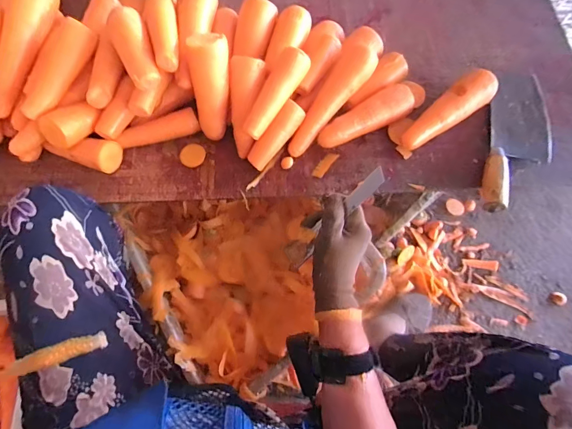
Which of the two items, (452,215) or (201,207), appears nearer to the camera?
(201,207)

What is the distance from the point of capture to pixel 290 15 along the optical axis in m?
0.523

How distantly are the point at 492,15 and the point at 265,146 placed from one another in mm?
489

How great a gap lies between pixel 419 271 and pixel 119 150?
0.677 meters

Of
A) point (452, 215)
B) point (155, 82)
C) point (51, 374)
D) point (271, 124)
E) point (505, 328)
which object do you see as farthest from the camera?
point (452, 215)

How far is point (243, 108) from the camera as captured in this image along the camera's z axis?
1.654 ft

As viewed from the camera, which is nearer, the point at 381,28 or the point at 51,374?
the point at 51,374

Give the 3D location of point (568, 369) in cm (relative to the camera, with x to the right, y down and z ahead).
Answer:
(28.1, 15.4, 35.8)

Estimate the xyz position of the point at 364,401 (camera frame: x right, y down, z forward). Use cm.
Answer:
(8.1, 19.5, 36.1)

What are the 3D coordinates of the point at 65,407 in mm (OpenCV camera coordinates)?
(-250, 218, 368)

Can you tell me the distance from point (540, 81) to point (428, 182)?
26.9 cm

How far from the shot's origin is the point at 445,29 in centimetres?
63.2

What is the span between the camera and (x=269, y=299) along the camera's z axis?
0.587m

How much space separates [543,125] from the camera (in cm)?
55.0

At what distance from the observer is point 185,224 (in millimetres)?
638

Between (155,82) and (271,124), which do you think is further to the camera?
(271,124)

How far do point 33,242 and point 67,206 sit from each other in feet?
0.191

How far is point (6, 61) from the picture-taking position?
483 mm

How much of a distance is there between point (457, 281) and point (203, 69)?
713mm

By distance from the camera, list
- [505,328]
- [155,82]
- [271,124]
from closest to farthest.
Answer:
1. [155,82]
2. [271,124]
3. [505,328]

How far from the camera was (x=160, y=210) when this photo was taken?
0.668 m

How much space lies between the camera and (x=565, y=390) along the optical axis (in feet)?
1.131

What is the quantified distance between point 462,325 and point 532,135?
1.425 feet
